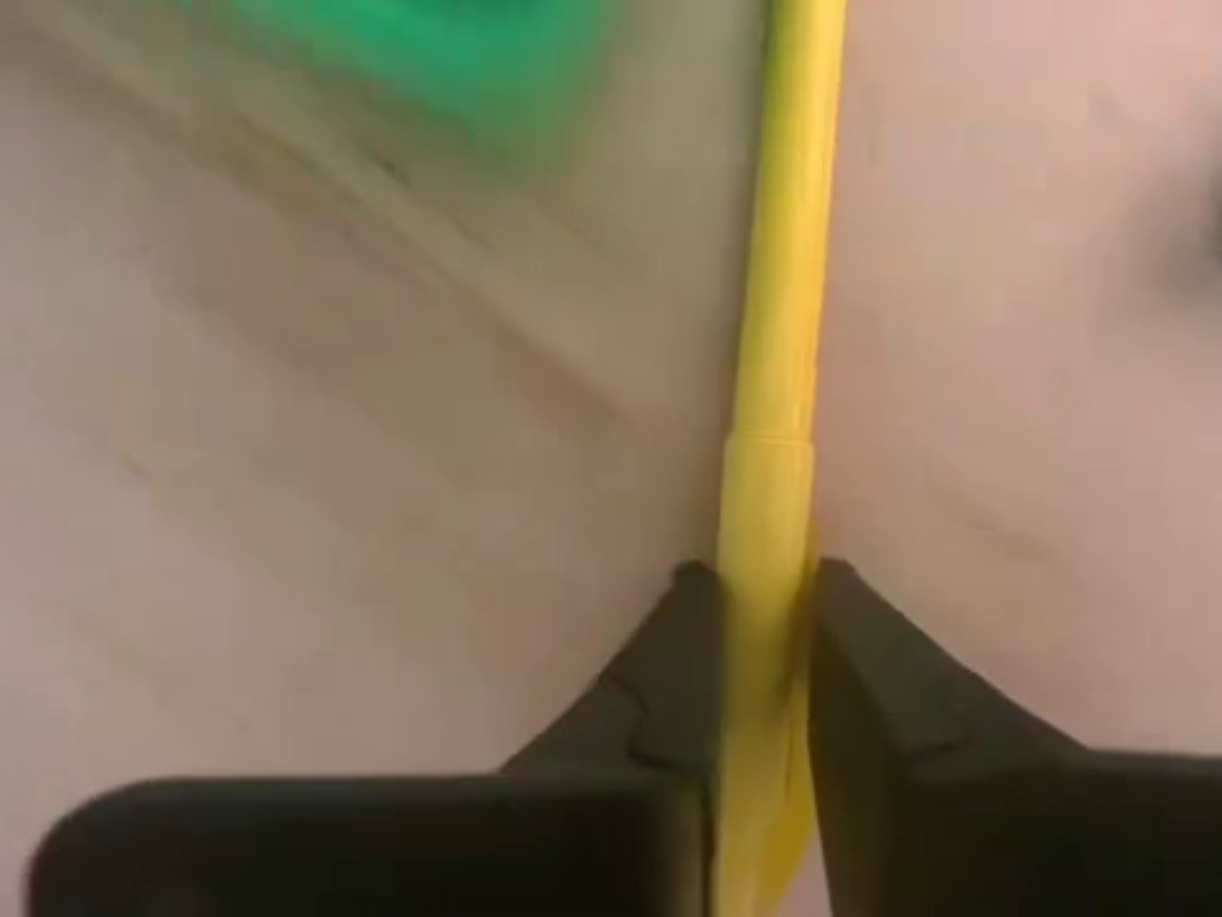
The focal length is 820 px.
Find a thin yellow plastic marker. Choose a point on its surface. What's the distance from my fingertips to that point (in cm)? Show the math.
Where the fingertips would meet: pixel (751, 604), depth ≈ 10.9 cm
Thin yellow plastic marker: pixel (767, 538), depth ≈ 10.2 cm
Forward = object depth − fingertip depth = 10.2 − 10.9 = -0.7 cm
Right of the fingertips ≈ 0.1 cm
Down from the fingertips ≈ -0.9 cm
Total distance = √(forward² + right² + down²) = √((-0.7)² + 0.1² + (-0.9)²) = 1.1 cm
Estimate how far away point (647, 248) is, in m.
0.11
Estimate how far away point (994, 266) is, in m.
0.11
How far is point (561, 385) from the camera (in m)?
0.11
